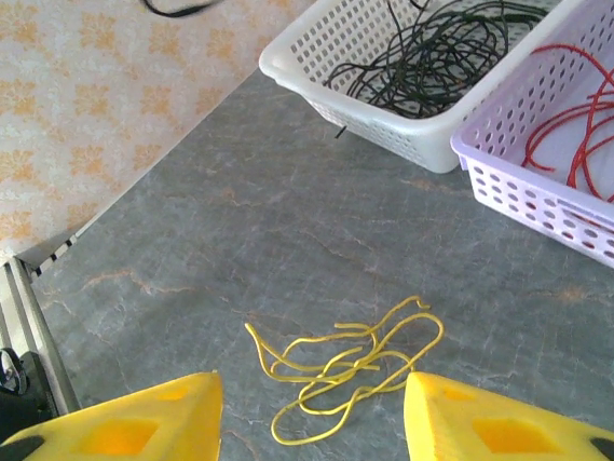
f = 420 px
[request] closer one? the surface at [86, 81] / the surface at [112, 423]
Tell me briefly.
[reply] the surface at [112, 423]
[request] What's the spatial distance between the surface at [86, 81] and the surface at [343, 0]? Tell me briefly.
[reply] Best guess: 38.0 cm.
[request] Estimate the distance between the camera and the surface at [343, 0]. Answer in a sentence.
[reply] Its depth is about 48.9 cm.
